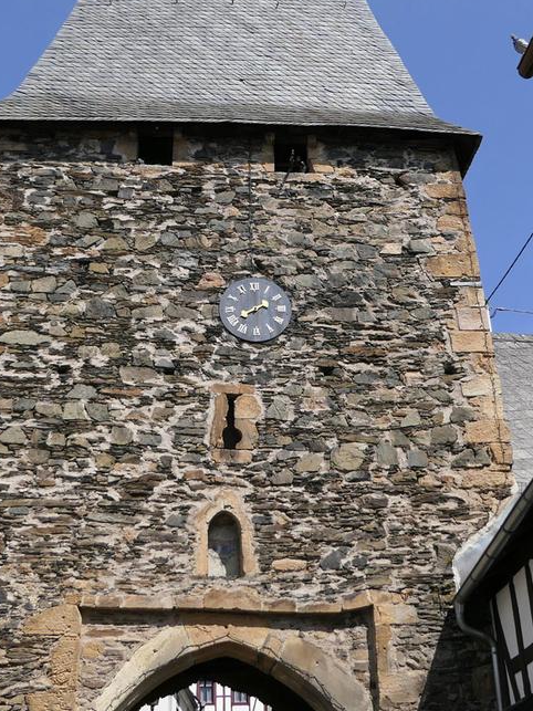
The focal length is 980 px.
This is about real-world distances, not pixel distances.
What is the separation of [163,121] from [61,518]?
144 inches

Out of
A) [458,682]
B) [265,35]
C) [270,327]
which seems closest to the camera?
[458,682]

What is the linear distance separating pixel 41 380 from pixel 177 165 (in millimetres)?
2374

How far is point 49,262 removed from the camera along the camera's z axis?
26.2 ft

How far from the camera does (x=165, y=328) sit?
307 inches

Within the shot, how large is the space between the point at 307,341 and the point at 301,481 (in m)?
1.21

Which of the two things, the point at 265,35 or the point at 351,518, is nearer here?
the point at 351,518

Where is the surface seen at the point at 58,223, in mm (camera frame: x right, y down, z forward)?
(-1733, -1094, 8151)

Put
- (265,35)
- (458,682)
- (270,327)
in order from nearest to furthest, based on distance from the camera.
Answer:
(458,682)
(270,327)
(265,35)

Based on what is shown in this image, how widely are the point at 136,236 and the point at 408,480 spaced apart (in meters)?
3.00

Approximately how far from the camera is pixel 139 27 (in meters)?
10.7

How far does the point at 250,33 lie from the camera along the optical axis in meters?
10.8

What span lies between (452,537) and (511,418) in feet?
7.68

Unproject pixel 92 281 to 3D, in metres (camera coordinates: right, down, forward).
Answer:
(-1.41, -0.60, 7.93)

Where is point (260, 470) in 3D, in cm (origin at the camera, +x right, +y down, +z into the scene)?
(-5, 86, 735)

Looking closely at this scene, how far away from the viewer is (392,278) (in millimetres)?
8239

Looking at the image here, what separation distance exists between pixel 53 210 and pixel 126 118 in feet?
3.61

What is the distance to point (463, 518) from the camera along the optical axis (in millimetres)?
7298

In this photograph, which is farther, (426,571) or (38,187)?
(38,187)

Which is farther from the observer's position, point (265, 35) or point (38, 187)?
point (265, 35)

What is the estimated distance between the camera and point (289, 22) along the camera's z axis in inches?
436

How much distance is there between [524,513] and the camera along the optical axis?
5.63 meters

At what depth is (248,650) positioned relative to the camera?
6.87 meters
